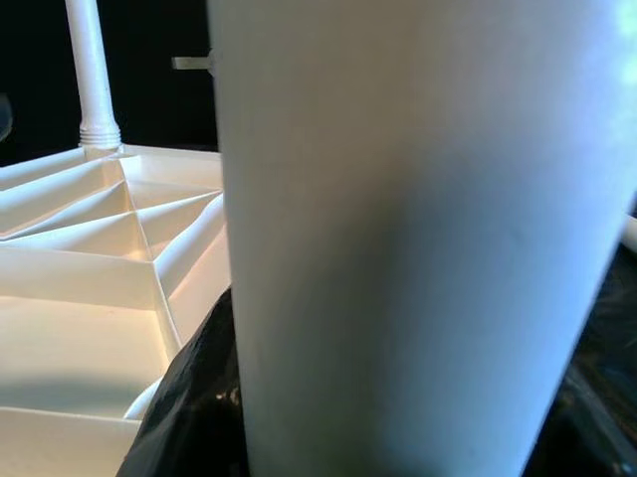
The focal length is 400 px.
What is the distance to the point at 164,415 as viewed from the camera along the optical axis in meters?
0.059

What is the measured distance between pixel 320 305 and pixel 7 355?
9.13 inches

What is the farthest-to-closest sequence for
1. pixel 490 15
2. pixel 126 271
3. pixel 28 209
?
pixel 28 209 > pixel 126 271 > pixel 490 15

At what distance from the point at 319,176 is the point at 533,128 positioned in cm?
2.4

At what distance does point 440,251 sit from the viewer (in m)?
0.047

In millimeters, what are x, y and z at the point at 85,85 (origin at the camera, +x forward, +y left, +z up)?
(501, 292, 186)

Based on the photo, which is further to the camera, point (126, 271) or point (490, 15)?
point (126, 271)

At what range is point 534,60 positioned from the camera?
4.1 cm

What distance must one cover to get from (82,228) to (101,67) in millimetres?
315

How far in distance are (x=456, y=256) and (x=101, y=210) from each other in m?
0.412

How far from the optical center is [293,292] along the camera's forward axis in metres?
0.053

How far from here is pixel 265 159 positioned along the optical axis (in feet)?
0.162

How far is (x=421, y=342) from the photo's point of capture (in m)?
0.051

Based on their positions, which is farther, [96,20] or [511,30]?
[96,20]

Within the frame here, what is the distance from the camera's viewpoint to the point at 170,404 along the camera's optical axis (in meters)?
0.060

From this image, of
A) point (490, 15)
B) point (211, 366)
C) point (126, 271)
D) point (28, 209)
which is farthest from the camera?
point (28, 209)

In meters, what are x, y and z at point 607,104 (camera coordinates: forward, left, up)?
(0.045, -0.032, 0.014)

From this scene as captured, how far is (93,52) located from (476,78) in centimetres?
58.9

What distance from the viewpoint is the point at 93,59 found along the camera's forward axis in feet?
1.652

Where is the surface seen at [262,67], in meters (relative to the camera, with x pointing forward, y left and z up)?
(0.046, 0.006, 0.019)

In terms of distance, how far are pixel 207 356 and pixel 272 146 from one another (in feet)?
0.123

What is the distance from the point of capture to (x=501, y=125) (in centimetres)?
4.3

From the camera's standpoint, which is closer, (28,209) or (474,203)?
(474,203)
